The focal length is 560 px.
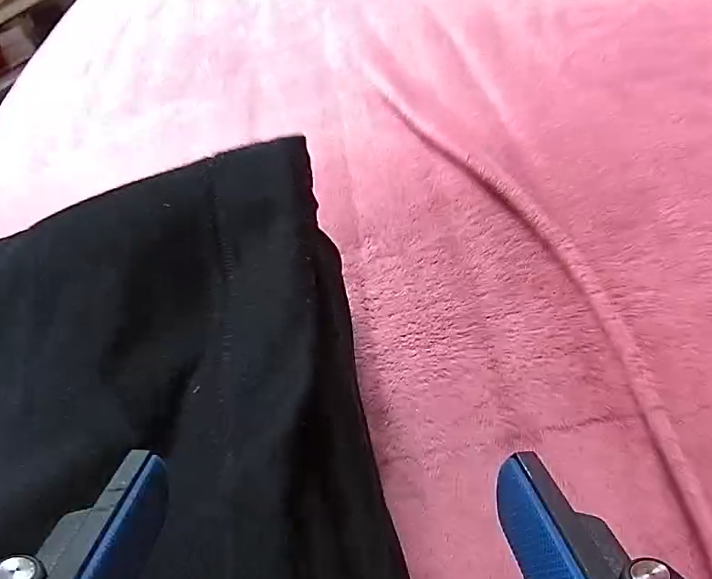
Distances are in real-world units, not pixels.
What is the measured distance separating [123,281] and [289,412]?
8.5 cm

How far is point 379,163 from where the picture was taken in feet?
1.016

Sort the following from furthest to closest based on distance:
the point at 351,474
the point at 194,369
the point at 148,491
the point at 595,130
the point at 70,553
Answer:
1. the point at 595,130
2. the point at 194,369
3. the point at 351,474
4. the point at 148,491
5. the point at 70,553

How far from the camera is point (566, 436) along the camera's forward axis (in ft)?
0.631

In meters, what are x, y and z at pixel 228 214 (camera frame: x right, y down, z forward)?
(-0.045, -0.027, 0.193)

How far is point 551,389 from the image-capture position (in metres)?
0.206

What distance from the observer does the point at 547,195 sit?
0.871 ft

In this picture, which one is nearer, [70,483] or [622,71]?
[70,483]

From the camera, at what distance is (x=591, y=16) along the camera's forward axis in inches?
14.32

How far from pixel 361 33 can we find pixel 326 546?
391mm

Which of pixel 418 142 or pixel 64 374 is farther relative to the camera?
pixel 418 142

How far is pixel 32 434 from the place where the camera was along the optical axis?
0.180m

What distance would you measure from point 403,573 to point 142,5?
731mm

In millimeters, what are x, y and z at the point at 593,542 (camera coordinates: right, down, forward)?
(41, 42, 82)

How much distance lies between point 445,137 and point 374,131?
1.78 inches

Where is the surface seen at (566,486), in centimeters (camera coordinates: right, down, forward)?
(7.5, 6.9, 18.1)

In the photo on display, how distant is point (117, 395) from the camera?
17.9 cm

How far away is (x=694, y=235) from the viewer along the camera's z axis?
0.231 m

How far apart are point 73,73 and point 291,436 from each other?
0.587 metres

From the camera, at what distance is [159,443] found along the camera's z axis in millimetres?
172

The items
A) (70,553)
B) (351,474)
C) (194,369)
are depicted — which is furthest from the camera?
(194,369)

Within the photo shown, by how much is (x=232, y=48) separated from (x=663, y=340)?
0.415 meters
